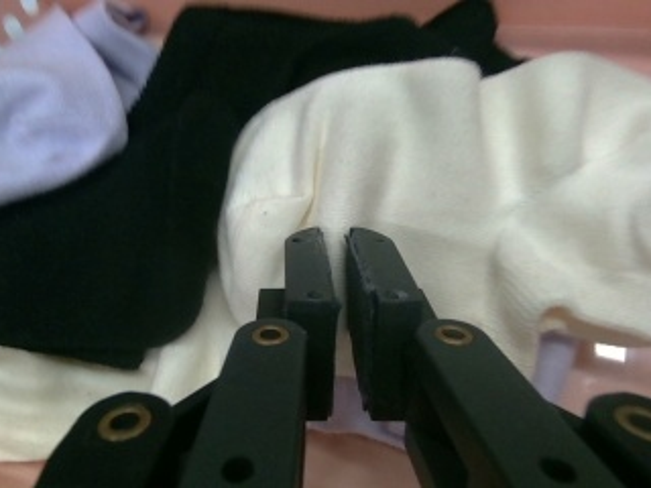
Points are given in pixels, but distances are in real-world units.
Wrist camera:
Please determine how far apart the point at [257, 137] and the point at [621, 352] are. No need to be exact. approximately 11 cm
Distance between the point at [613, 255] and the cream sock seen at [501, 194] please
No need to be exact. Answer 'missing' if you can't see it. approximately 3 cm
